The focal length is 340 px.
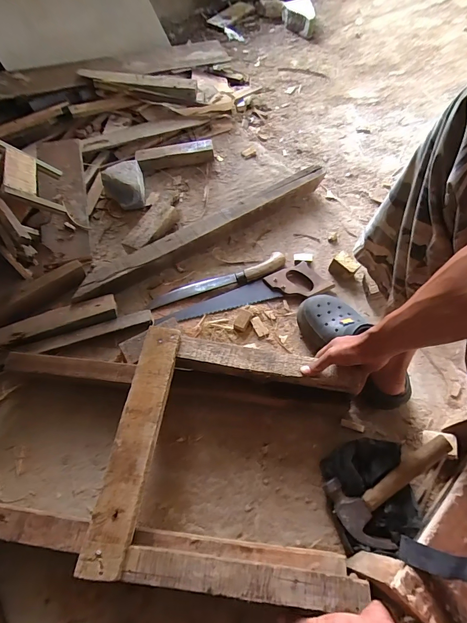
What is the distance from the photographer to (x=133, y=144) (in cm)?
104.9

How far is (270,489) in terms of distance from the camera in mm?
607

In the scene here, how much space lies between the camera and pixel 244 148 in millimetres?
1092

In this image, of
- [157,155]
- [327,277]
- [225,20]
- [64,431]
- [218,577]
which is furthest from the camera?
[225,20]

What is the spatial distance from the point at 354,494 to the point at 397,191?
0.49 metres

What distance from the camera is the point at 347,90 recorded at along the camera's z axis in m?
1.40

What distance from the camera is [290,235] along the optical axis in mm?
915

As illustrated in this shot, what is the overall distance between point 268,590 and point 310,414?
0.963 ft

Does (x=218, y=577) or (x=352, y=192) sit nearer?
(x=218, y=577)

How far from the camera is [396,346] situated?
492mm

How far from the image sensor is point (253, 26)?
156.6 centimetres

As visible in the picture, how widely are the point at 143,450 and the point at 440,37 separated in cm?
234.4

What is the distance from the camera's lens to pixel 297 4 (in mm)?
1628

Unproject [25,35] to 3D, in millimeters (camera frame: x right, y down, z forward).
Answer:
(-621, -823, 1020)

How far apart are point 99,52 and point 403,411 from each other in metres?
1.45

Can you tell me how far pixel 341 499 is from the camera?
0.57 meters

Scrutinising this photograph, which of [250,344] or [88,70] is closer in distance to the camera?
[250,344]

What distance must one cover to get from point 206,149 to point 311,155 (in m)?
0.37

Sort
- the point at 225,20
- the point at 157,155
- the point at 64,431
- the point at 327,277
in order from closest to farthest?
the point at 64,431 → the point at 327,277 → the point at 157,155 → the point at 225,20

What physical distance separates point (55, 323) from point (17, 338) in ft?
0.26

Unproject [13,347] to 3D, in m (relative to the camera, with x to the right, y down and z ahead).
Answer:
(-0.466, 0.077, 0.724)

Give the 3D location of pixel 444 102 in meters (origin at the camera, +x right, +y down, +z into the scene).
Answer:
(0.831, -0.821, 1.345)

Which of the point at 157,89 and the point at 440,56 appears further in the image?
the point at 440,56
